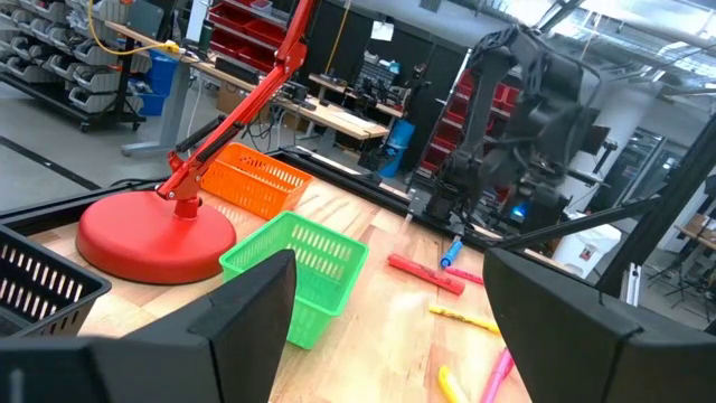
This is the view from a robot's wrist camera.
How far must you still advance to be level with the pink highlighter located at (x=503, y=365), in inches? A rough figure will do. Around 9 inches to go.
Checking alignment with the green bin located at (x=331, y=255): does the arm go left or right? Left!
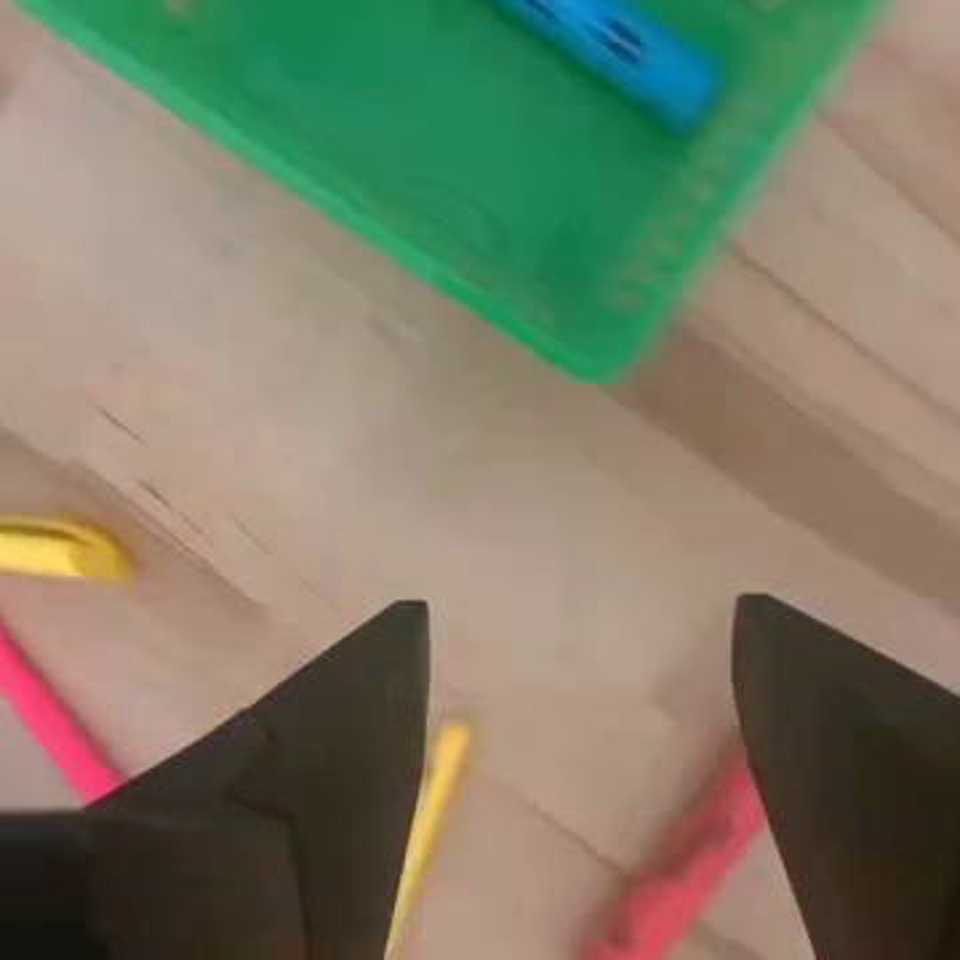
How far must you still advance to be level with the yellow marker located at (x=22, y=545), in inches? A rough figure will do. Around 5 inches to go.
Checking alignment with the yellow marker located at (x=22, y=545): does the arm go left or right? Left!
